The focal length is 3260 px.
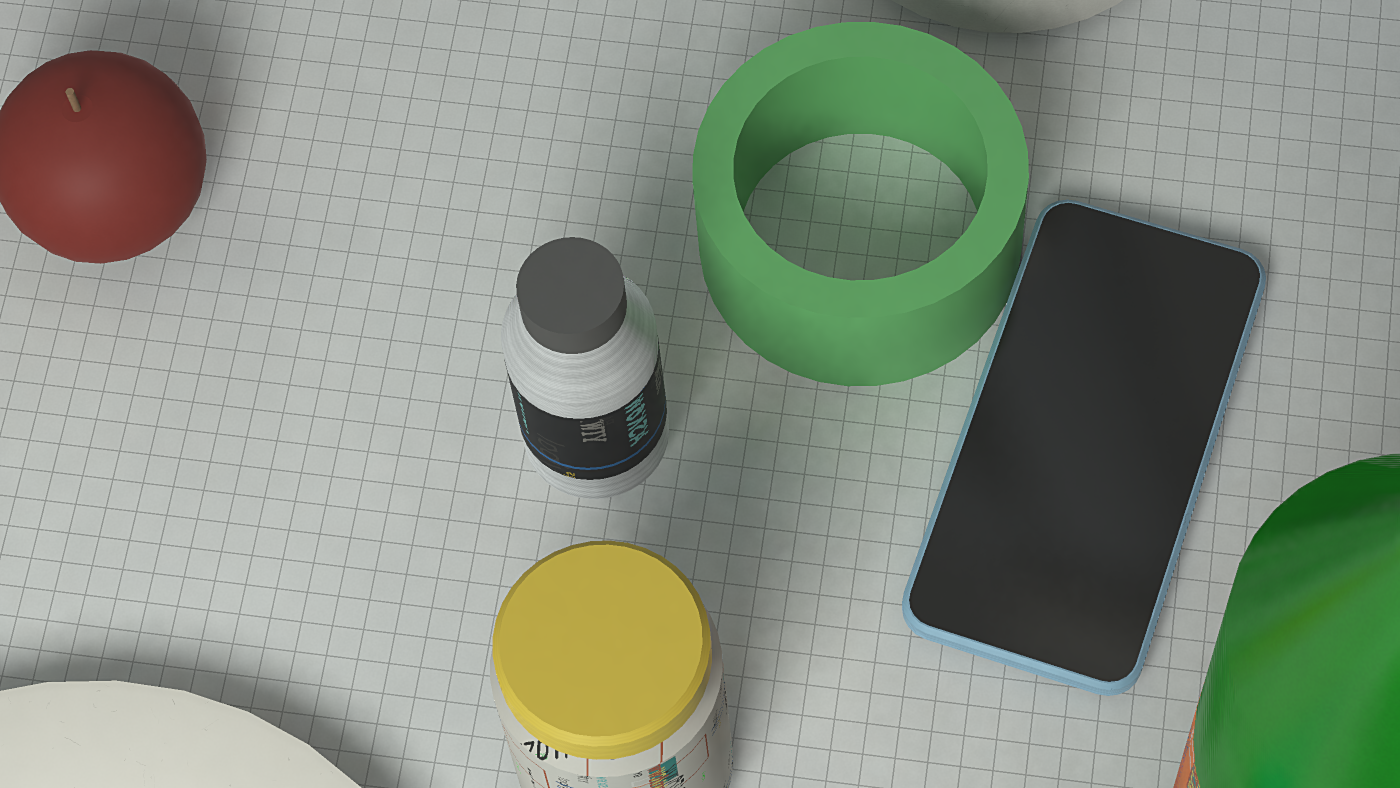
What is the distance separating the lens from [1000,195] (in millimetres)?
967

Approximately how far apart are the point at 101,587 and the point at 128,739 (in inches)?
2.23

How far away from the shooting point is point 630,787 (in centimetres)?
86.7

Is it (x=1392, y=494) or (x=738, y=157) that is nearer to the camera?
(x=1392, y=494)

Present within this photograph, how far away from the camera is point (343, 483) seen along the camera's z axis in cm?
99.0

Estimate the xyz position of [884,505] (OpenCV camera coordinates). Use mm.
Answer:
(55, 34, 979)

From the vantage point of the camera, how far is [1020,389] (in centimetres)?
98.4

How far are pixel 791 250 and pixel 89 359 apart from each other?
22.1 cm

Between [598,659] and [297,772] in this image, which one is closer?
[598,659]

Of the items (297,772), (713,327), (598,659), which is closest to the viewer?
(598,659)

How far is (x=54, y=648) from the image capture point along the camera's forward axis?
3.188ft

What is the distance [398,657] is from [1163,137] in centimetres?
29.1

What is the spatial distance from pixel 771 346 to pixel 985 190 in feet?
0.266

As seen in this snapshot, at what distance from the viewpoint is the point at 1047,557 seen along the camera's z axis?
3.153 feet

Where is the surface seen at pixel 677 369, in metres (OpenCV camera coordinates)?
(-0.007, -0.008, 1.001)

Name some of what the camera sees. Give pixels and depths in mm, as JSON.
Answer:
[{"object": "bottle", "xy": [585, 371], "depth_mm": 913}]

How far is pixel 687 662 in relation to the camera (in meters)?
0.847

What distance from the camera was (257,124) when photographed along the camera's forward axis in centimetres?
104.3
